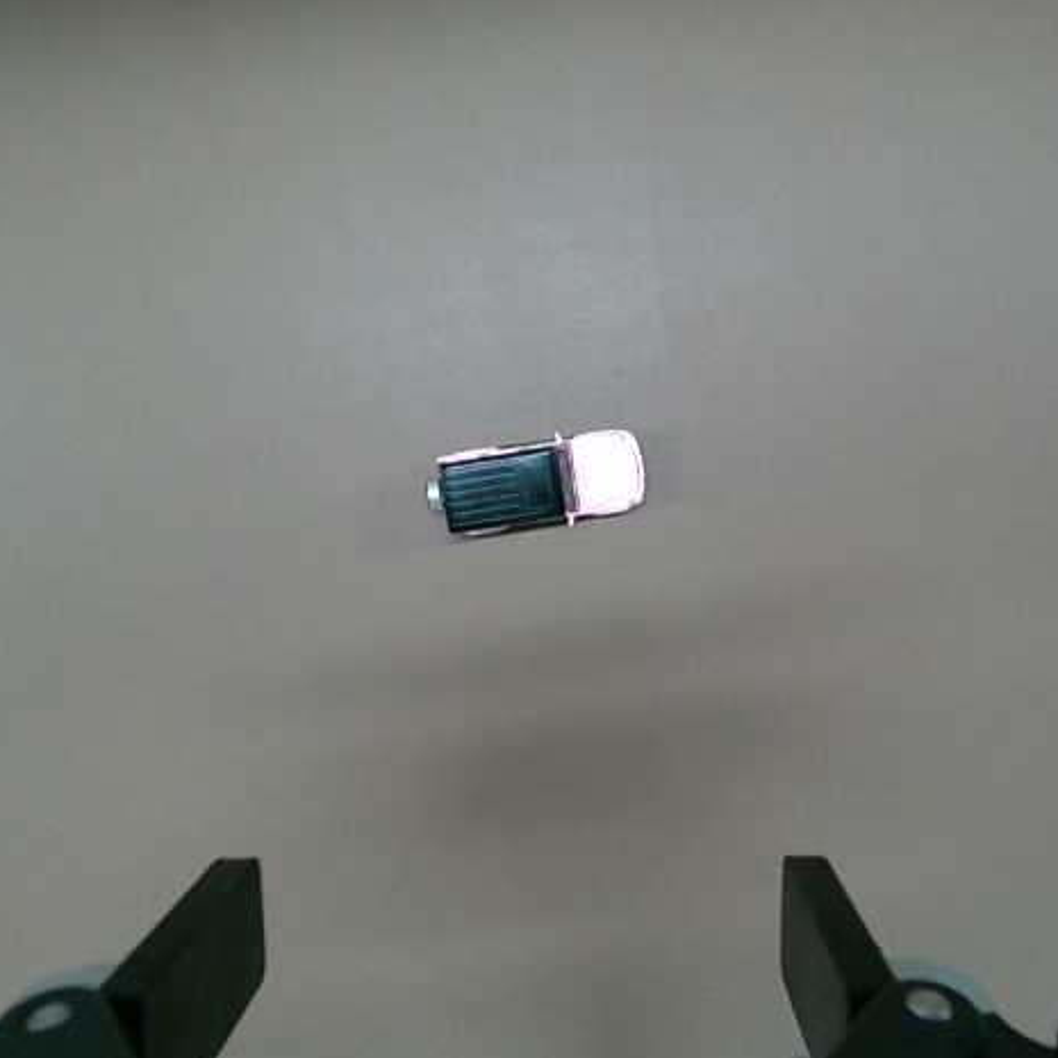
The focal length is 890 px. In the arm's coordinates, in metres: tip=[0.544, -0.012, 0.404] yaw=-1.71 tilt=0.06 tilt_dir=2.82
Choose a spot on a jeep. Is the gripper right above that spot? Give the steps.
Jeep: at (535, 485)
Where the gripper would land: (571, 542)
Gap right in the picture ~ -0.021 m
Gap up in the picture ~ 0.041 m
Picture right, in the arm's axes = (cos(yaw), sin(yaw)) = (cos(-1.71), sin(-1.71)) = (-0.139, -0.990)
Picture up, in the arm's axes = (-sin(yaw), cos(yaw)) = (0.990, -0.139)
Move = gap right * picture right + gap up * picture up = -0.021 * (-0.139, -0.990) + 0.041 * (0.990, -0.139) = (0.044, 0.015) m
Goal = tip + move = (0.544, -0.012) + (0.044, 0.015) = (0.588, 0.003) m
Distance to move = sqrt(0.044**2 + 0.015**2) = 0.046 m
Lined up (within 0.02 m)? 0.046 >= 0.02, so no
